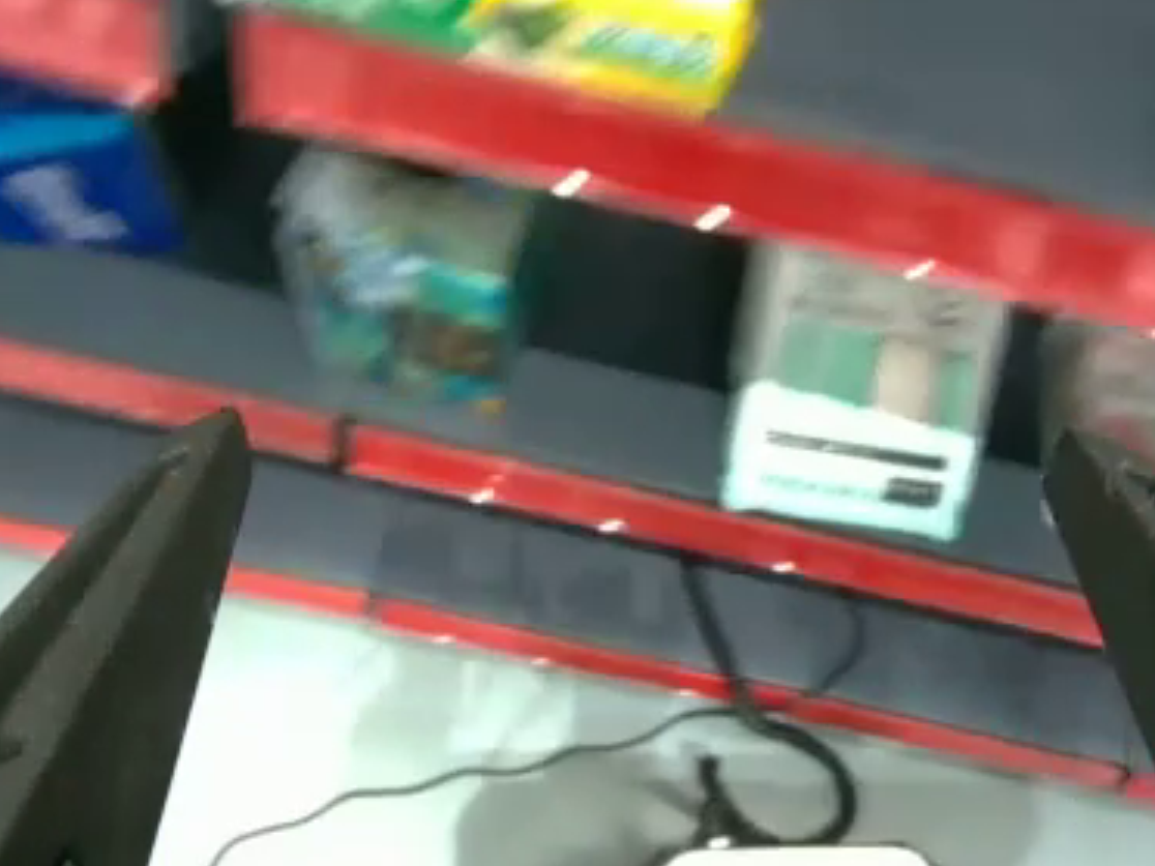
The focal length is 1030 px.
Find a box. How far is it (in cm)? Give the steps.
Position in the image: (867, 361)
Edge pixels: (740, 374), (986, 412)
Size in pixels = √((986 − 740)² + (412 − 374)²) = 249 px
Real size ≈ 18.0 cm
Distance from the camera = focal length × real size / size in pixels = 1030 × 18.0 / 249 = 74.5 cm
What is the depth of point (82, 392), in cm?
75.1
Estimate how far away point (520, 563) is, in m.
1.108
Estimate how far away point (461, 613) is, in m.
1.093
